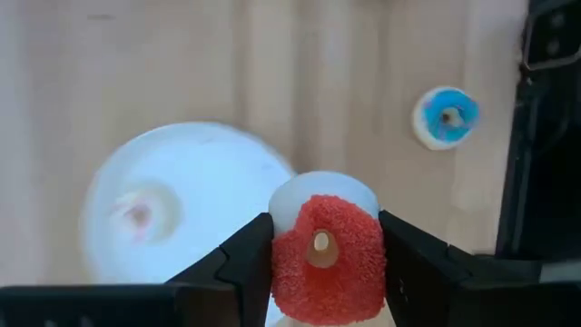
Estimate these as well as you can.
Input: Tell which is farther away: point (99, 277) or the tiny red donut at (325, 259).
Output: I'd go with point (99, 277).
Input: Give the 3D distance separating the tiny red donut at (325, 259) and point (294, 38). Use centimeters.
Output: I get 20 cm.
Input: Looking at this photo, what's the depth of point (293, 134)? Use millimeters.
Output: Roughly 252 mm from the viewpoint.
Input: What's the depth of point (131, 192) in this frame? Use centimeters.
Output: About 25 cm from the camera.
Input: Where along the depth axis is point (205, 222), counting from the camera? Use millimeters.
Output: 256 mm from the camera.
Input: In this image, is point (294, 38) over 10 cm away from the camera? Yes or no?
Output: yes
